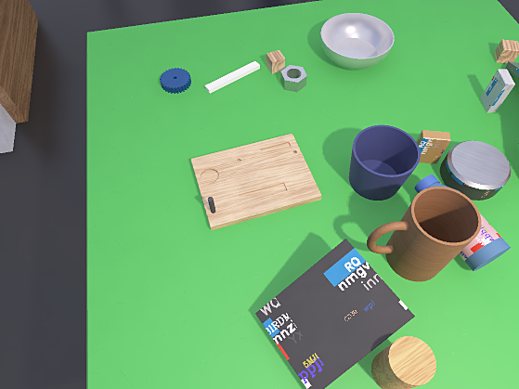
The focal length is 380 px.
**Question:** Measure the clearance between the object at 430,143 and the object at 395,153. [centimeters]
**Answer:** 2.4 cm

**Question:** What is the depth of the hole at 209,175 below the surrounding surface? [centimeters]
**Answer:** 0.4 cm

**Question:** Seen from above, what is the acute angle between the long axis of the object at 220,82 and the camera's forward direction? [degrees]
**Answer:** 55°

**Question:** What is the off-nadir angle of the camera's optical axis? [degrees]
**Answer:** 34°

